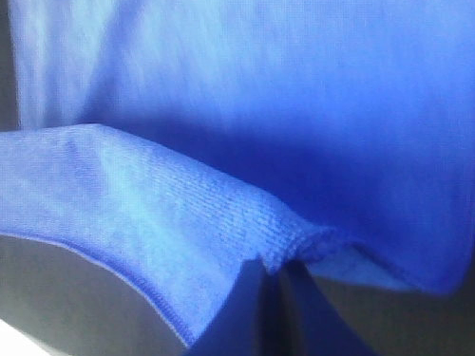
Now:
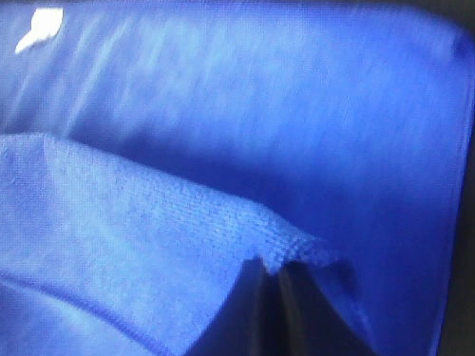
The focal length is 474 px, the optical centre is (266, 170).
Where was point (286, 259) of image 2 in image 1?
moved
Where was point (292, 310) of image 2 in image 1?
on the gripper
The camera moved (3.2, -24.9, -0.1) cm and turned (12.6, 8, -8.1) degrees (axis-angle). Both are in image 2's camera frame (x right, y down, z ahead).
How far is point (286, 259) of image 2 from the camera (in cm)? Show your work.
Match in image 1: it moved, so can't triangulate
Depth by eye ≈ 11.4 cm
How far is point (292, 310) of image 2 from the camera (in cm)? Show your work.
Match in image 1: it moves with the camera, so can't triangulate
Depth by eye ≈ 9.0 cm
